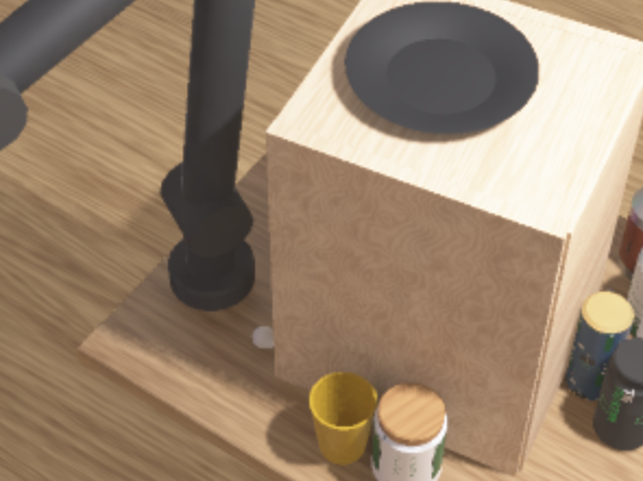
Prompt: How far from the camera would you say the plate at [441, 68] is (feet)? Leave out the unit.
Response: 4.3

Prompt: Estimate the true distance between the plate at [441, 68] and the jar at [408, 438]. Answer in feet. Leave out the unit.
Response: 1.2

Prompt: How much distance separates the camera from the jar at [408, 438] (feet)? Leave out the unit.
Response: 4.5

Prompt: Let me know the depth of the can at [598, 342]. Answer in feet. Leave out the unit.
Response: 4.7

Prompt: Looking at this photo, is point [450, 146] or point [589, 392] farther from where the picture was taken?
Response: point [589, 392]

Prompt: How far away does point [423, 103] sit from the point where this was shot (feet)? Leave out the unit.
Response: 4.2

